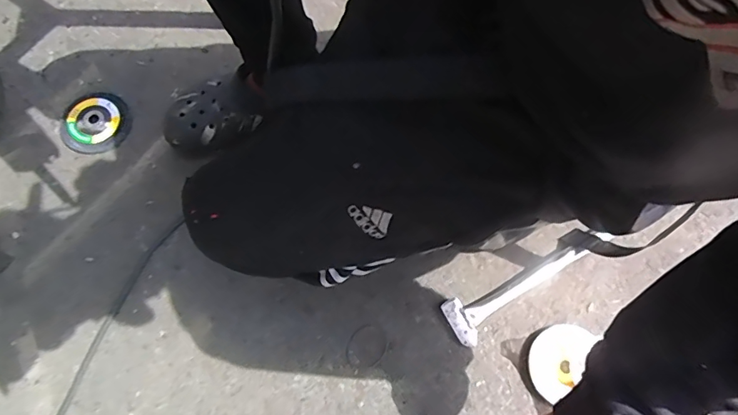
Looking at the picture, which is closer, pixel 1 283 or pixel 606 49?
pixel 606 49

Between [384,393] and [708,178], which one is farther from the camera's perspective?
[384,393]

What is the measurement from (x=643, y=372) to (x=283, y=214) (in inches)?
12.23

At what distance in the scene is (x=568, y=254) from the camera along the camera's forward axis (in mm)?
619

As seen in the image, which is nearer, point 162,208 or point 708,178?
point 708,178

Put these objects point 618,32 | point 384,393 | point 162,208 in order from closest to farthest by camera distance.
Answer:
point 618,32
point 384,393
point 162,208

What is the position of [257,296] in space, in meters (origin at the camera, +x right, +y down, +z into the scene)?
(-0.147, 0.118, 0.614)

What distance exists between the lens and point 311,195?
0.405m

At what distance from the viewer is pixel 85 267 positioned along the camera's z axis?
60.6 centimetres

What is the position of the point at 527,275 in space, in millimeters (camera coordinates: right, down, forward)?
(208, 89, 609)

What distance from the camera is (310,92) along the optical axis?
0.402 m

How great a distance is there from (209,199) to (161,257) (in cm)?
22.7

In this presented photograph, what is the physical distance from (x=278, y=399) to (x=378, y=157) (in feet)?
1.126

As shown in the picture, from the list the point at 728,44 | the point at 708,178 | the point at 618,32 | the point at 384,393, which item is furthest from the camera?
the point at 384,393

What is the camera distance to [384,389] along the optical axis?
0.574m

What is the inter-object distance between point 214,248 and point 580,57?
1.180 feet

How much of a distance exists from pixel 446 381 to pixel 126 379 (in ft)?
1.286

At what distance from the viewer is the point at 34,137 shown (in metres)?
0.656

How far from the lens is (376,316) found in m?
0.608

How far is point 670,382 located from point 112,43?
0.813 m

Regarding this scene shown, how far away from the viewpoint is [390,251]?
0.430m

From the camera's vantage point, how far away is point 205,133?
630 mm

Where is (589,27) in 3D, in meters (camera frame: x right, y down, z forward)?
(0.164, -0.134, 0.345)
